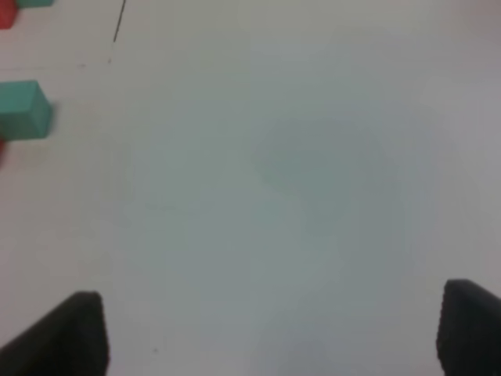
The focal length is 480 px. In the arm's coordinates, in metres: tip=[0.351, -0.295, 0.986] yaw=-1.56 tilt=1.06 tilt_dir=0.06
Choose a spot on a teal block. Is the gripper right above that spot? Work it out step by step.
Teal block: at (25, 110)
Spot straight below the gripper: below the picture
Gap right in the picture ≈ -0.216 m
Gap up in the picture ≈ 0.279 m
Picture right, in the arm's axes = (cos(yaw), sin(yaw)) = (cos(-1.56), sin(-1.56)) = (0.011, -1.000)
Picture up, in the arm's axes = (-sin(yaw), cos(yaw)) = (1.000, 0.011)
Move = gap right * picture right + gap up * picture up = -0.216 * (0.011, -1.000) + 0.279 * (1.000, 0.011) = (0.277, 0.219) m
New position = tip + move = (0.351, -0.295) + (0.277, 0.219) = (0.628, -0.076) m
Length of the move = sqrt(0.277^2 + 0.219^2) = 0.353 m
Lined up (within 0.02 m)? 0.353 >= 0.02, so no
